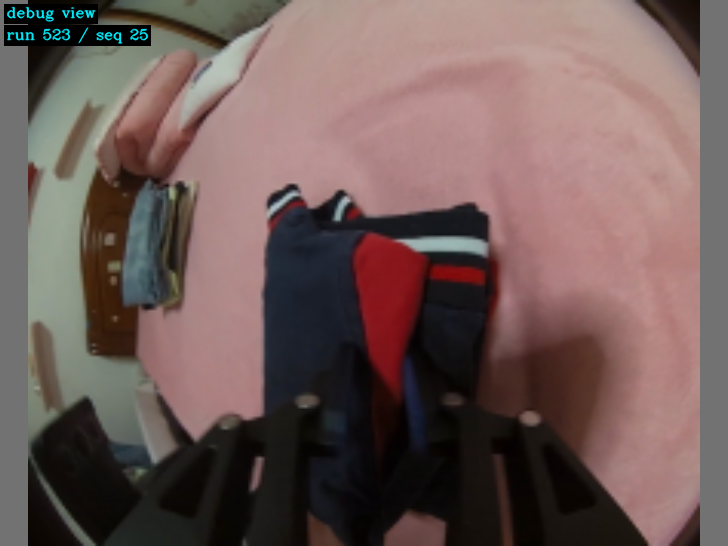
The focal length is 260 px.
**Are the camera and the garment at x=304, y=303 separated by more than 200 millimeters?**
Nope.

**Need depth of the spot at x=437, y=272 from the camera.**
108 millimeters.

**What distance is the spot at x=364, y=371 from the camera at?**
96 millimeters.

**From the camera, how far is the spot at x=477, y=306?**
101 millimeters.

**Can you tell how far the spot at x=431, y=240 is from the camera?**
112 millimeters.

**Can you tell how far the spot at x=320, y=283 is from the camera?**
115 millimeters.

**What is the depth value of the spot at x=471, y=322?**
102 millimeters.

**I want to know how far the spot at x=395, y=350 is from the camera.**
98 millimeters.

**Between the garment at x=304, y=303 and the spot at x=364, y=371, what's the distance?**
45 millimeters.

